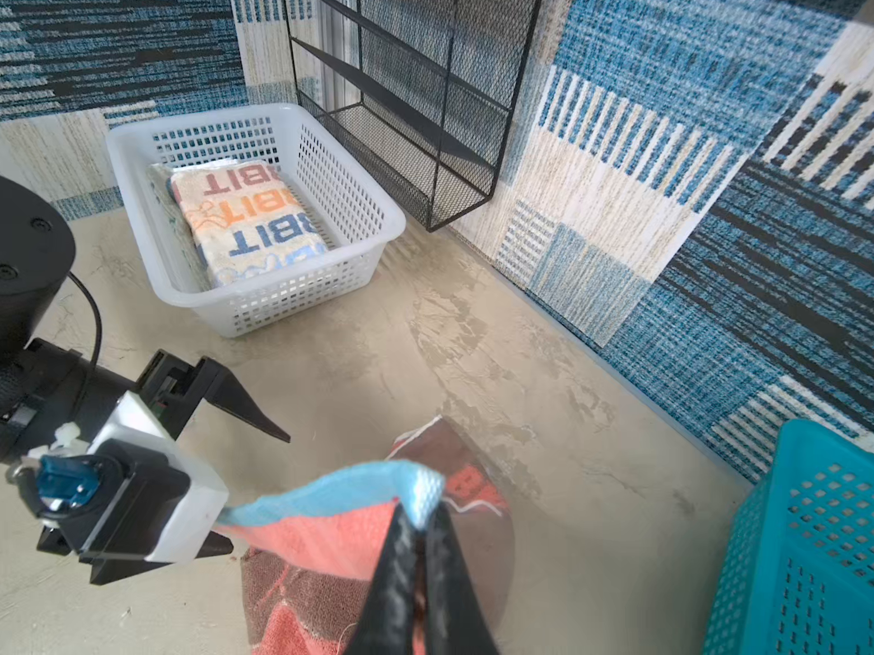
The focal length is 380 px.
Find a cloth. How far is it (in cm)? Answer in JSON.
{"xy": [253, 231], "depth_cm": 47.7}
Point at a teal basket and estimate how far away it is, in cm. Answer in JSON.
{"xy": [840, 579], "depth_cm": 34.7}
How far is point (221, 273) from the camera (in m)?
0.430
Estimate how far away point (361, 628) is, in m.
0.060
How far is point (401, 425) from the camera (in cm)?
39.7
